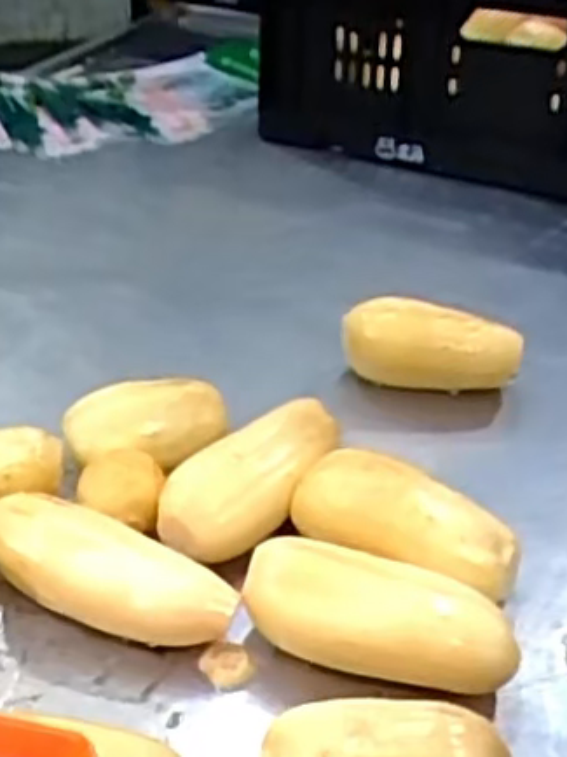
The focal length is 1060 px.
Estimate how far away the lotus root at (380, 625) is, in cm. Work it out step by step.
Opposite edges: (242, 583), (521, 658)
Real size ~ 17.5 cm
Apparent size = sqrt((521 - 242)**2 + (658 - 583)**2) = 289 px
Distance = focal length * real size / apparent size = 1060 * 17.5 / 289 = 64.2 cm
